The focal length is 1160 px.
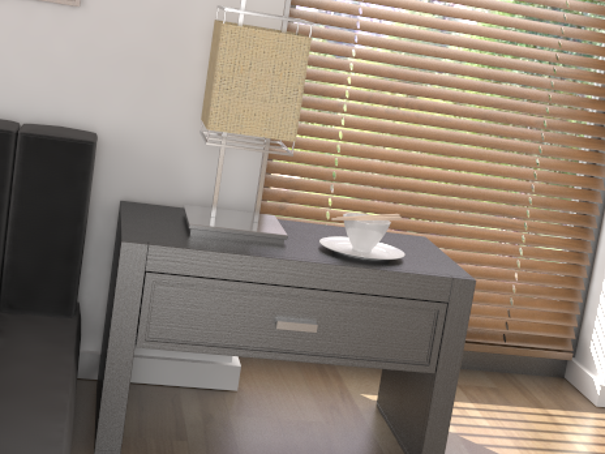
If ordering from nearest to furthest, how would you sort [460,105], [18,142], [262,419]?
[18,142], [262,419], [460,105]

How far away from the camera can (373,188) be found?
9.83ft

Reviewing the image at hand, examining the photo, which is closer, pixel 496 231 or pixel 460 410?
pixel 460 410

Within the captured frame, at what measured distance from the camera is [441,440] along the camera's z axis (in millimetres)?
2365

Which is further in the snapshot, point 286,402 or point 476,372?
point 476,372

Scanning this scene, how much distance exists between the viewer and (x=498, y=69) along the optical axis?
3028 millimetres

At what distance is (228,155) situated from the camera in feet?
8.61

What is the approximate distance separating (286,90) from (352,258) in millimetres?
361

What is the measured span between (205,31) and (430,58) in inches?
27.5

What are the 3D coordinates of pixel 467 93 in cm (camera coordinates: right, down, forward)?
(43, -35, 298)

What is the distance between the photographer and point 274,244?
2.35m

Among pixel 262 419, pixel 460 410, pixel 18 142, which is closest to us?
pixel 18 142

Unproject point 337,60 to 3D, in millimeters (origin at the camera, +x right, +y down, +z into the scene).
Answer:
(88, -418, 2907)

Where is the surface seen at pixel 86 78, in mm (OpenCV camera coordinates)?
(-464, -320, 2540)

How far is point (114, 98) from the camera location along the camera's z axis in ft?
8.39

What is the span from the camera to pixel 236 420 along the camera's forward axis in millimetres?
2539

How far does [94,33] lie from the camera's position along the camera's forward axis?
2.52 meters

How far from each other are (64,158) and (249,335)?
53cm

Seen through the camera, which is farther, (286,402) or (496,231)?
(496,231)

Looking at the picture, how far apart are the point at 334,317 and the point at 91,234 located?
0.65 meters

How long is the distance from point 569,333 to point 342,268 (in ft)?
3.72

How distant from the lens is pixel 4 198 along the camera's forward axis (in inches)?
93.9

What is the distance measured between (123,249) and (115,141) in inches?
18.4
